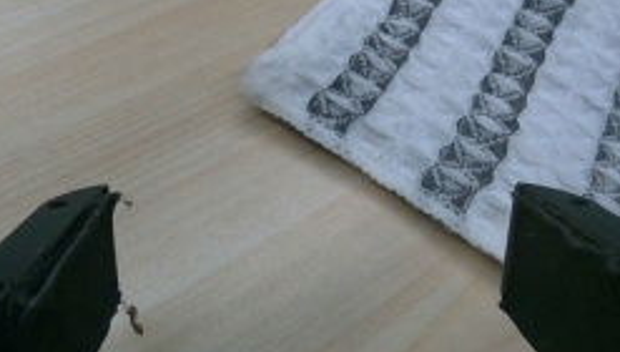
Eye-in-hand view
Find the real distance, not the image one, between the spot at <272, 56> and the spot at <119, 169>. -> 0.055 meters
How much distance separates the camera from the spot at <468, 247>? -> 0.140 meters
Estimate the true distance between the spot at <468, 247> and the spot at <405, 292>. -> 0.022 meters
From this vantage point, how far off is the spot at <23, 3>? -> 0.154 meters
Tell me which of the spot at <405, 71> and the spot at <405, 292> sits nearer to the lens. -> the spot at <405, 292>
What's the z-distance of the spot at <272, 56> from the camera? -> 0.158 meters
How much distance separates the camera from the spot at <322, 144>? -> 0.146 meters
